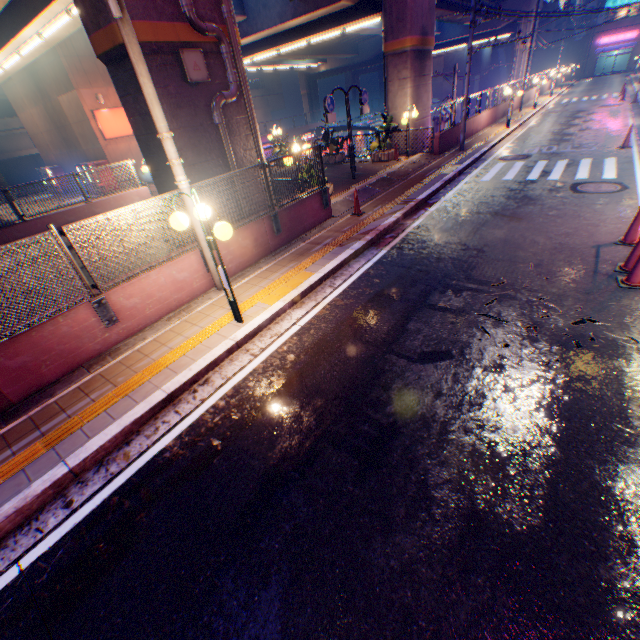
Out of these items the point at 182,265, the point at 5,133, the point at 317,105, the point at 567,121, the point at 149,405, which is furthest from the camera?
the point at 317,105

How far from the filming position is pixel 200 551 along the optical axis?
3.15m

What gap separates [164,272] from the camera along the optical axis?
649 centimetres

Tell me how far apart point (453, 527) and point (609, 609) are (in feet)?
3.68

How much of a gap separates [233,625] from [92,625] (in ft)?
4.22

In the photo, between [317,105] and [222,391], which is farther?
[317,105]

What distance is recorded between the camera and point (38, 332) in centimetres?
507

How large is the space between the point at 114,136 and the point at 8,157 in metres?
25.1

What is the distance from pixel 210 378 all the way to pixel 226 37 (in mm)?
8358

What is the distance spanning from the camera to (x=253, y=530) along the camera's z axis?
3.24m

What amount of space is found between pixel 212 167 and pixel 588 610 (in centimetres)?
991

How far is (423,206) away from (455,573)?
1048 centimetres

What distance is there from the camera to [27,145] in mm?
35656

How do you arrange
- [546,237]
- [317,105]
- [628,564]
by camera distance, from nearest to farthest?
[628,564], [546,237], [317,105]

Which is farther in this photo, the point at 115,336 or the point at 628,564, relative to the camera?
the point at 115,336

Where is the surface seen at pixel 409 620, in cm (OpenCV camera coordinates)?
(70, 236, 252)

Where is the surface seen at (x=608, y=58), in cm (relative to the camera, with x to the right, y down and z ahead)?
(4936, -4474, 5475)

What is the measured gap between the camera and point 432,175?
13578mm

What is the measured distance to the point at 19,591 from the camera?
3102mm

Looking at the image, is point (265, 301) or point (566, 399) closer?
point (566, 399)

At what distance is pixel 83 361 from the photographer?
5.68m

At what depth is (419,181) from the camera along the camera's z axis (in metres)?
13.1

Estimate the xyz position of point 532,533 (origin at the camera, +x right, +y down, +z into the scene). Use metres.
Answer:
(1.90, 1.91, 2.87)
